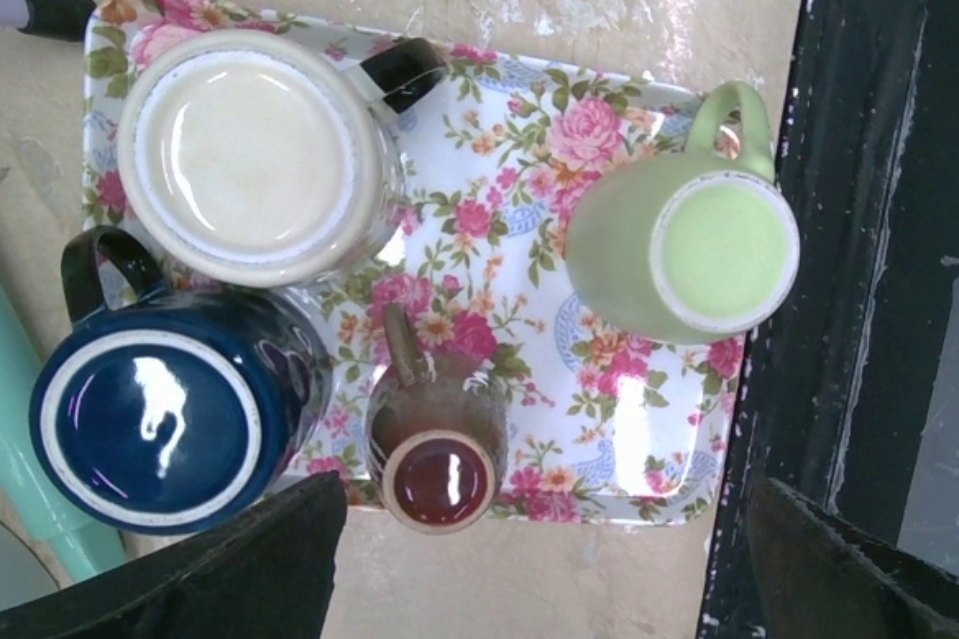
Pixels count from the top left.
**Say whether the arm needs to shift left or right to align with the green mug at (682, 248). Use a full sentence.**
For alignment with the green mug at (682, 248), the direction of travel is right.

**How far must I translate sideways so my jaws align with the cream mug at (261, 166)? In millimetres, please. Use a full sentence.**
Compared with the fingertips, the cream mug at (261, 166) sits off to the side by 97 millimetres to the left.

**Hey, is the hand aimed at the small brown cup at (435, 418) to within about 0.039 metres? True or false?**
false

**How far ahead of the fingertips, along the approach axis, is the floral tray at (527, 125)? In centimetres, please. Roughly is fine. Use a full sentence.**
The along-axis distance from the fingertips to the floral tray at (527, 125) works out to 22 centimetres.

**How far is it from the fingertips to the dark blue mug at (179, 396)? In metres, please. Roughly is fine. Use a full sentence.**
The distance from the fingertips to the dark blue mug at (179, 396) is 0.16 metres.

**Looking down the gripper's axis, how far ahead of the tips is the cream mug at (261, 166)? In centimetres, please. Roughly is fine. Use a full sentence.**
The axial distance from the jaws to the cream mug at (261, 166) is 12 centimetres.

